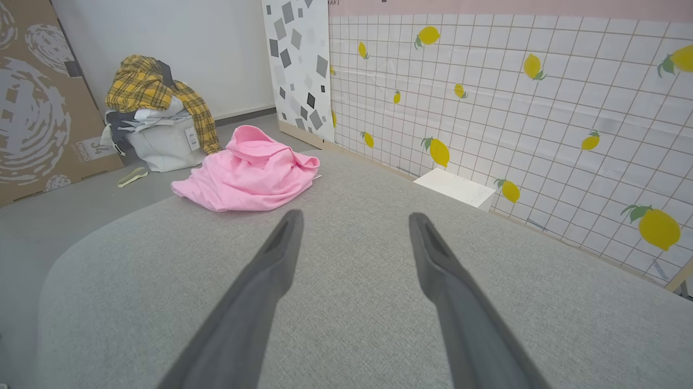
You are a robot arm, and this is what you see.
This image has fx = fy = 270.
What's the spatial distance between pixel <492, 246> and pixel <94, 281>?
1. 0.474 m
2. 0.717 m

1

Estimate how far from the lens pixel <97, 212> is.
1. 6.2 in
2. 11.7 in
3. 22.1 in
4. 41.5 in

4

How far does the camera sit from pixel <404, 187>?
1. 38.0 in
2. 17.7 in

2

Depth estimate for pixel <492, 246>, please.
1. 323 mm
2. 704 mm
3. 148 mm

1

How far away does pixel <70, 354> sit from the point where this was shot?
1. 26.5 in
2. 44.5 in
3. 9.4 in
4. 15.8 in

3

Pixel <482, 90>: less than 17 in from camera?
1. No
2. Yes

1

